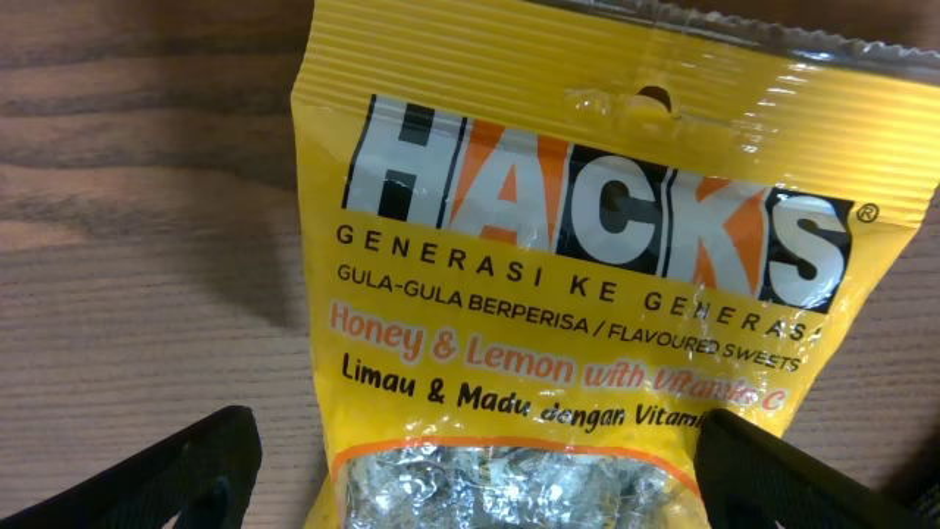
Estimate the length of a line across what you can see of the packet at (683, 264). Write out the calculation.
Physical size ≈ 10.3 cm
Edges: (306, 263), (890, 265)
Size in the image = √((890 - 306)² + (265 - 263)²) = 584 px
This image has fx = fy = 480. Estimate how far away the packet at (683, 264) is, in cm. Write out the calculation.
Depth = focal length × physical size / size in the image = 480 × 10.3 / 584 = 8.5 cm
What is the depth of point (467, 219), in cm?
7.8
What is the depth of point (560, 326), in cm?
8.0
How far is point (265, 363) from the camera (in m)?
0.120
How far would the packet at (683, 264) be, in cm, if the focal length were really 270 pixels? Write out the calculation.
Depth = focal length × physical size / size in the image = 270 × 10.3 / 584 = 4.8 cm
